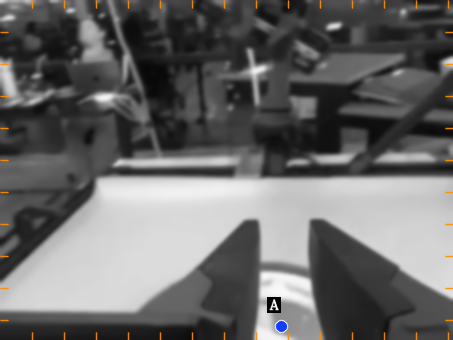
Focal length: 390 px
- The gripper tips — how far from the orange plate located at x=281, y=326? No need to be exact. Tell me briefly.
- The distance from the fingertips to the orange plate located at x=281, y=326 is 31 cm.
